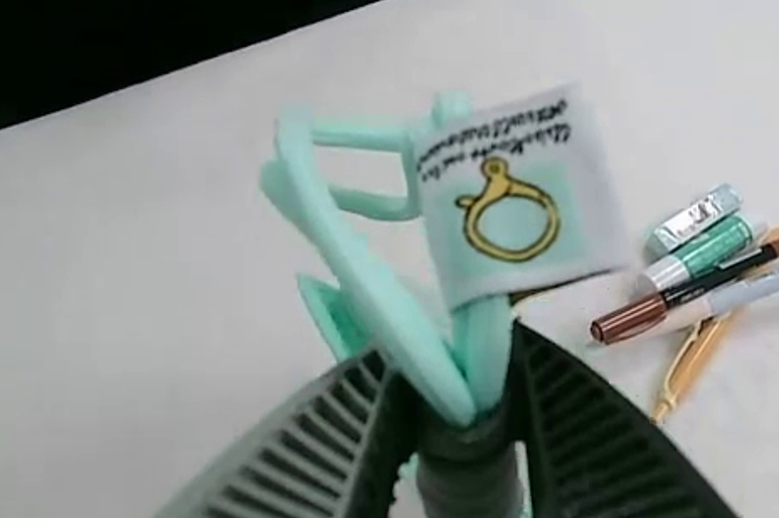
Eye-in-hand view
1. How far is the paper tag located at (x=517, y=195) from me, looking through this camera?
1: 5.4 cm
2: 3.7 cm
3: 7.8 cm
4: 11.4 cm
4
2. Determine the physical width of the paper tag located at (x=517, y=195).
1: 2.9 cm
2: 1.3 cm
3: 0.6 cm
1
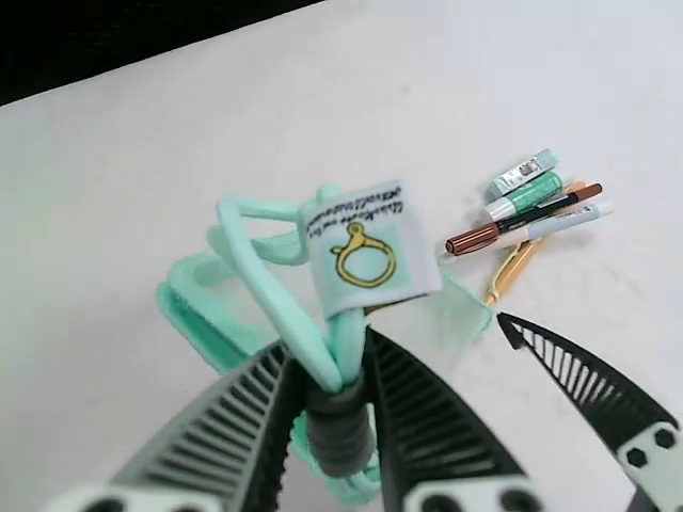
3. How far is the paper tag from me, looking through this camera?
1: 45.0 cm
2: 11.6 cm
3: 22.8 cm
2
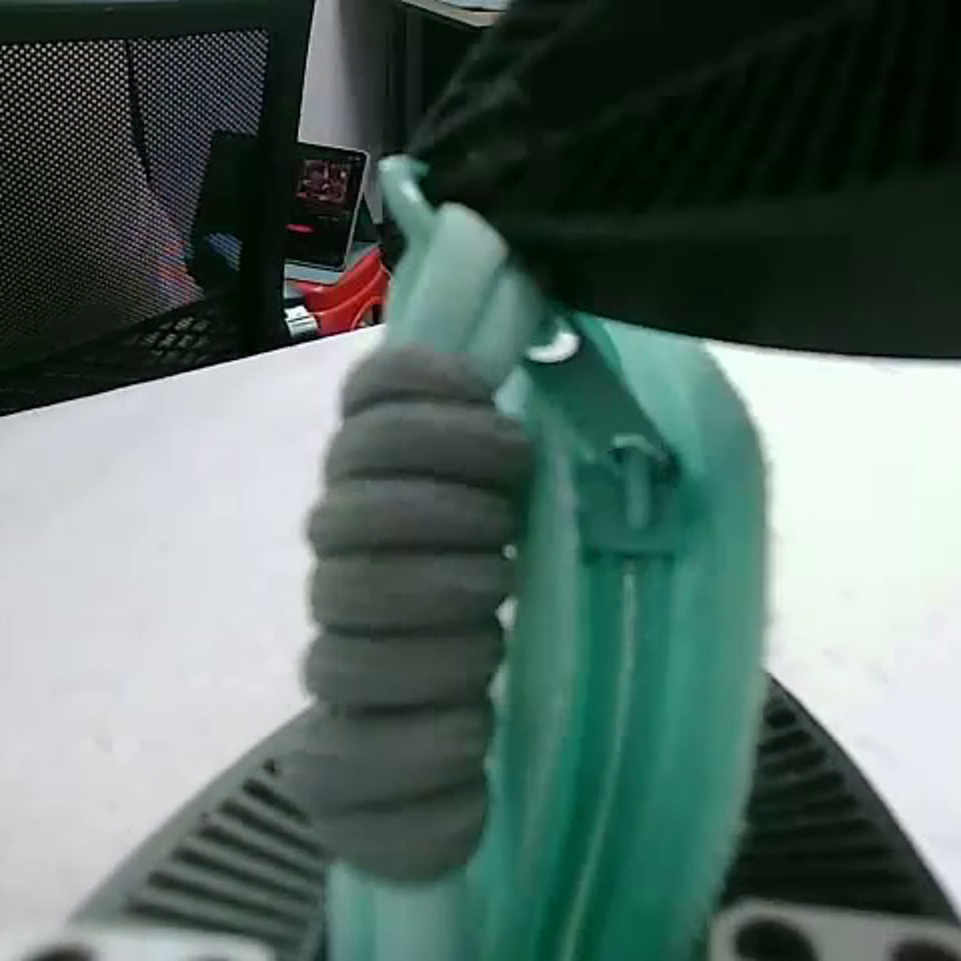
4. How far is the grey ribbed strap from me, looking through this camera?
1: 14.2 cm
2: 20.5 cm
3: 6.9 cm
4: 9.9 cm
3
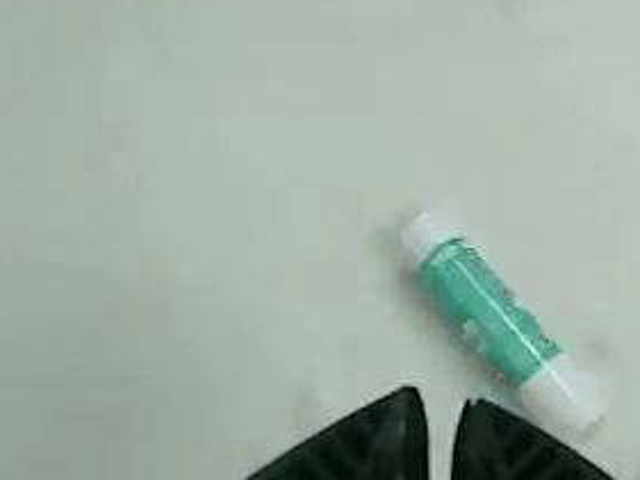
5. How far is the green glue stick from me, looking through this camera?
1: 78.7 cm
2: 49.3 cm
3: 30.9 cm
3
